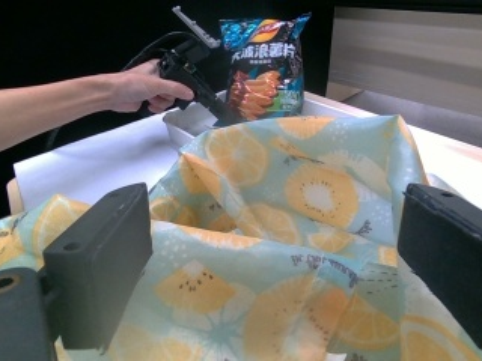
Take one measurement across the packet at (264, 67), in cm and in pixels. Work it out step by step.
Physical size ≈ 11.8 cm
Endpoints: (229, 70), (301, 65)
Apparent size = √((301 − 229)² + (70 − 65)²) = 72 px
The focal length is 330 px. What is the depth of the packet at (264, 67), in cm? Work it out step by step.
Distance from the camera = focal length × physical size ÷ apparent size = 330 × 11.8 ÷ 72 = 54.1 cm
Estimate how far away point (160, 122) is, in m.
0.63
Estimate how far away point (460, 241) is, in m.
0.07
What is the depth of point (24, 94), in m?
0.42
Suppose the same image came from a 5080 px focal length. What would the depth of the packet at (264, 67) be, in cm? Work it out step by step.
Distance from the camera = focal length × physical size ÷ apparent size = 5080 × 11.8 ÷ 72 = 832.6 cm
